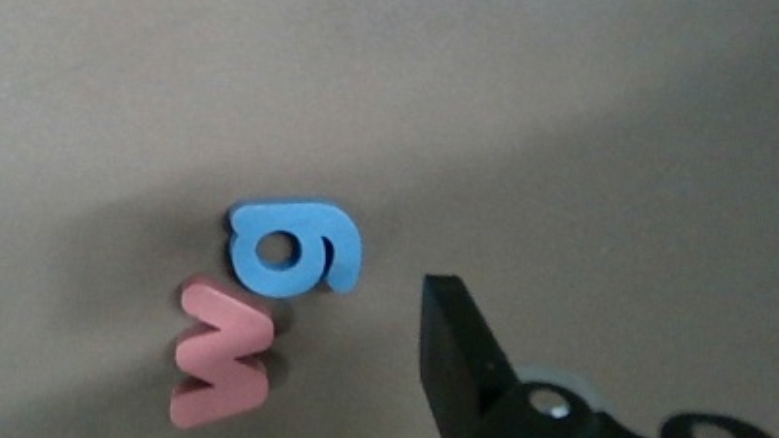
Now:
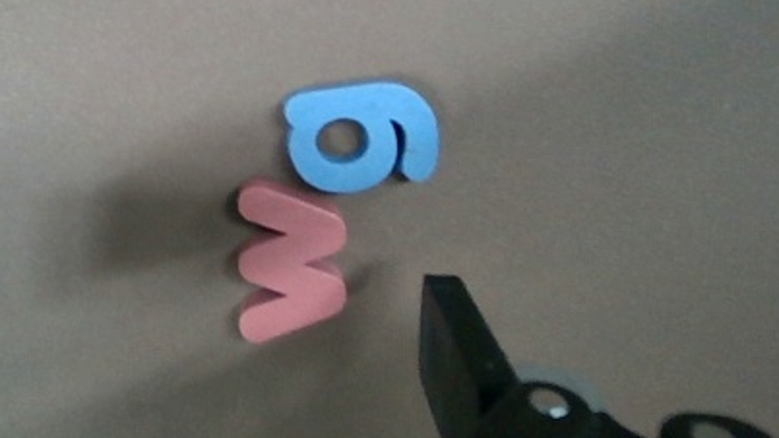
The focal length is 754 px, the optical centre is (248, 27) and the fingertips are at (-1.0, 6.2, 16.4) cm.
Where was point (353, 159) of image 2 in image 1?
[286, 268]
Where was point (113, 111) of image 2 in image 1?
[78, 203]
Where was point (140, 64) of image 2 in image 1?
[107, 163]
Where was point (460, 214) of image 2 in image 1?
[374, 325]
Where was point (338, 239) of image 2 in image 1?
[266, 338]
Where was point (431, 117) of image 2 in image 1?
[356, 236]
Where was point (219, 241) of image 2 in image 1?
[160, 330]
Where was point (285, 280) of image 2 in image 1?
[215, 372]
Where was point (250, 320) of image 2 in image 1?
[180, 406]
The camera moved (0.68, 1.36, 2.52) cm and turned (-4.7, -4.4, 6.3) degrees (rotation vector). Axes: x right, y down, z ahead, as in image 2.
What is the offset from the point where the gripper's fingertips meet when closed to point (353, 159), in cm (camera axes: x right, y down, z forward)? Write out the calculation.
In image 1: (286, 268)
Lens distortion: small
Without the rotation = (286, 268) rotated by (4.7, 4.4, -6.3) degrees = (365, 195)
Disparity in y = 195 − 159 = 36 px
Pixels from centre = 195 − 27 = 168 px
Depth = (focal length × move down − pixels from centre × move ahead) ÷ disparity = (754 × 1.36 − 168 × 2.52) ÷ 36 = (1025.44 − 423.36) ÷ 36 = 602.08 ÷ 36 = 16.7 cm
Right of the camera = (x − centre x) × depth ÷ focal length = (353 − 248) × 16.7 ÷ 754 = 2.3 cm
Down from the camera = (y − centre y) × depth ÷ focal length = (159 − 27) × 16.7 ÷ 754 = 2.9 cm
Offset = (right, down, depth) − fingertips = (2.3, 2.9, 16.7) − (-1.0, 6.2, 16.4) = (3.3, -3.3, 0.3) cm
Would closing now pinch that exact spot? no
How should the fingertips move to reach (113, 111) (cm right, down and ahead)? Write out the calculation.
In image 1: (78, 203)
Lens distortion: small
Without the rotation = (78, 203) rotated by (4.7, 4.4, -6.3) degrees = (156, 151)
Disparity in x = 156 − 113 = 43 px
Pixels from centre = 156 − 248 = -92 px
Depth = (focal length × move right − pixels from centre × move ahead) ÷ disparity = (754 × 0.68 − (-92) × 2.52) ÷ 43 = (512.72 − (-231.84)) ÷ 43 = 744.56 ÷ 43 = 17.3 cm
Right of the camera = (x − centre x) × depth ÷ focal length = (113 − 248) × 17.3 ÷ 754 = -3.1 cm
Down from the camera = (y − centre y) × depth ÷ focal length = (111 − 27) × 17.3 ÷ 754 = 1.9 cm
Offset = (right, down, depth) − fingertips = (-3.1, 1.9, 17.3) − (-1.0, 6.2, 16.4) = (-2.1, -4.3, 0.9) cm
Would closing now pinch that exact spot? no
